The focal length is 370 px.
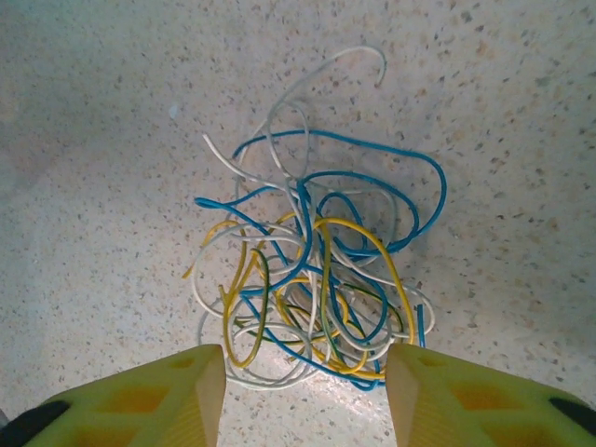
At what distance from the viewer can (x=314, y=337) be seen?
158 millimetres

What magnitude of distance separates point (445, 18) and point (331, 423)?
18.1 centimetres

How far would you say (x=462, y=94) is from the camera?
0.471ft

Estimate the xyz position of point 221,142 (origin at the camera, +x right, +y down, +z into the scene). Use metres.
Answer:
(-0.044, -0.047, 0.205)

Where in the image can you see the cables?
(317,280)

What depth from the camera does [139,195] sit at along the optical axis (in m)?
0.237

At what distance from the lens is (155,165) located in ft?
0.757

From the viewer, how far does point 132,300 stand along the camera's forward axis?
236mm

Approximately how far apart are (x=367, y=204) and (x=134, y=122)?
173mm

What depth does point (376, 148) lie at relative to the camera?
160 millimetres

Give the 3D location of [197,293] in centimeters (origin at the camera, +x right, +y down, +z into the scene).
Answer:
(-5.8, 3.8, 20.8)

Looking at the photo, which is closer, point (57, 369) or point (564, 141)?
point (564, 141)

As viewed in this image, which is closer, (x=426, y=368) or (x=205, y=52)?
(x=426, y=368)

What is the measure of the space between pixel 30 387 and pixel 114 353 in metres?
0.116

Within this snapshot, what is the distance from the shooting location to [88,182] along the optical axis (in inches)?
10.48

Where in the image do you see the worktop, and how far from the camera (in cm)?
(85,140), 27.1 cm

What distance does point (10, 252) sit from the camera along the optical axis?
0.321m

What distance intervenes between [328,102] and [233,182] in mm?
66

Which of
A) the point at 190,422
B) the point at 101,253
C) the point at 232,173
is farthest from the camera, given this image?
the point at 101,253
